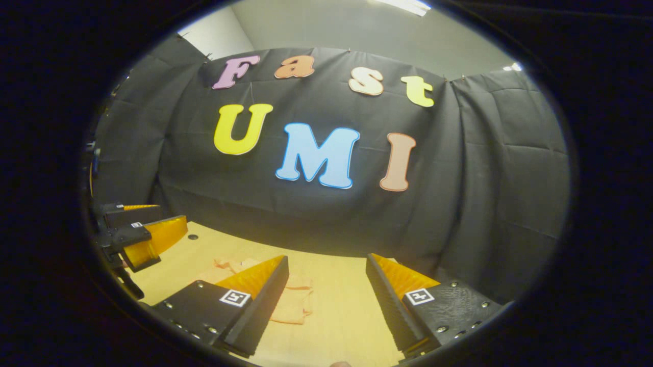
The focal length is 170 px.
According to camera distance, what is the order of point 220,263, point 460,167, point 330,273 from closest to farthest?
point 220,263 < point 330,273 < point 460,167

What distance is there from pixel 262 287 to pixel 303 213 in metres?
0.647

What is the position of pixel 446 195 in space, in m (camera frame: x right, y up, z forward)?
(0.582, -0.045, 0.640)

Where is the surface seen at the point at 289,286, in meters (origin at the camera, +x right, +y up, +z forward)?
(-0.124, -0.367, 0.431)

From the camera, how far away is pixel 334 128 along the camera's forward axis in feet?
2.323

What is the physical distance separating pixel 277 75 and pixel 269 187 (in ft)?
2.379

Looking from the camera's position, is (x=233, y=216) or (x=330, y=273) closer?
(x=330, y=273)

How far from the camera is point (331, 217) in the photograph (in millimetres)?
724

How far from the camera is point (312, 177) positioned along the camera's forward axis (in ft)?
2.368

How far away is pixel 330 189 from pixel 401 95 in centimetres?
68.9

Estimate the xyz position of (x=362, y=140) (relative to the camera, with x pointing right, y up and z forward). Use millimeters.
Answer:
(160, 247, 707)

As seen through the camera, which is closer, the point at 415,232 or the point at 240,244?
the point at 240,244

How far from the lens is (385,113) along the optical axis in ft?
2.262

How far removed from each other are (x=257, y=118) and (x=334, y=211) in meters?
0.643

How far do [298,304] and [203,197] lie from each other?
0.767 meters

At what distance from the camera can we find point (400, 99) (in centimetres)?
67.4

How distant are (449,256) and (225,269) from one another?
962mm

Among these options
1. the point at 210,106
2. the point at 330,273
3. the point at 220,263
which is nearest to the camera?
the point at 220,263

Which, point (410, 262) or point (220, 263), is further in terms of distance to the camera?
point (410, 262)

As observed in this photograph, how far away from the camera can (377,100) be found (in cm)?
68.6

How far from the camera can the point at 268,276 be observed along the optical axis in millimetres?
99

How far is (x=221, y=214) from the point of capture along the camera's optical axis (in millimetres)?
713

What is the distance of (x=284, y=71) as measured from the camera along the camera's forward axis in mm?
682
